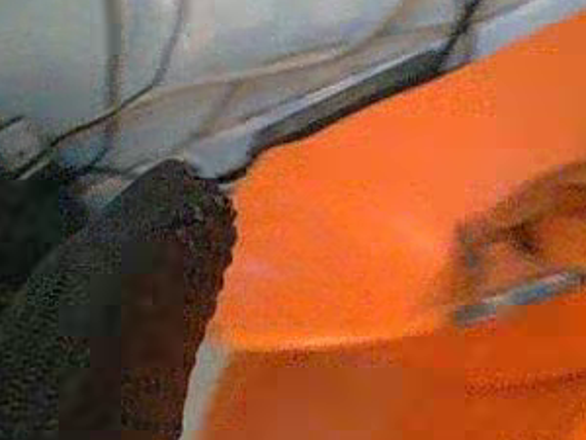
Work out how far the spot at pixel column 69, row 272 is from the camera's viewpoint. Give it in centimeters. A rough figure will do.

around 8 centimeters

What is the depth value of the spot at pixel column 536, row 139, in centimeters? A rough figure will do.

around 29 centimeters

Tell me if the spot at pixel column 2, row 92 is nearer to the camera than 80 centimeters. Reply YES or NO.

YES

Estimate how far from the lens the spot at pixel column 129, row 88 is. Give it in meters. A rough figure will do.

around 0.56 meters

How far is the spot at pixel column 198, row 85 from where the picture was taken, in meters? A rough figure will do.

around 0.54 meters

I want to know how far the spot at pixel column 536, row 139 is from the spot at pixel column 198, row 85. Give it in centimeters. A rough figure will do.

around 30 centimeters

